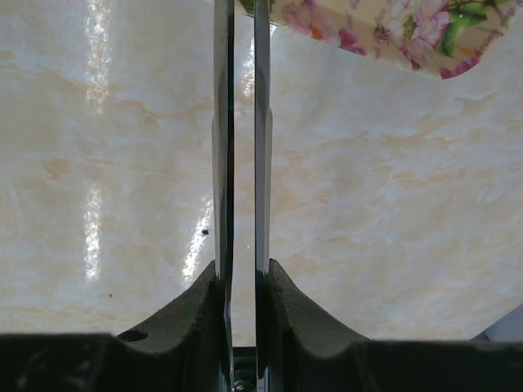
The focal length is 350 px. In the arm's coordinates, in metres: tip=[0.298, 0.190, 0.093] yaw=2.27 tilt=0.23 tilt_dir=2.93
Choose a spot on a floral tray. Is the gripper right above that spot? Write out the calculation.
Floral tray: at (437, 38)
Going straight down, the gripper lands at: (222, 164)
Error right in the image: about 0.110 m
Error up in the image: about 0.067 m
Image right, in the arm's axes = (cos(yaw), sin(yaw)) = (cos(2.27), sin(2.27)) = (-0.644, 0.765)
Image up, in the arm's axes = (-sin(yaw), cos(yaw)) = (-0.765, -0.644)
Move = error right * image right + error up * image up = 0.110 * (-0.644, 0.765) + 0.067 * (-0.765, -0.644) = (-0.122, 0.041) m
New position = tip + move = (0.298, 0.190) + (-0.122, 0.041) = (0.176, 0.231) m
Distance to move = sqrt((-0.122)^2 + 0.041^2) = 0.129 m
Lined up (within 0.02 m)? 0.129 >= 0.02, so no
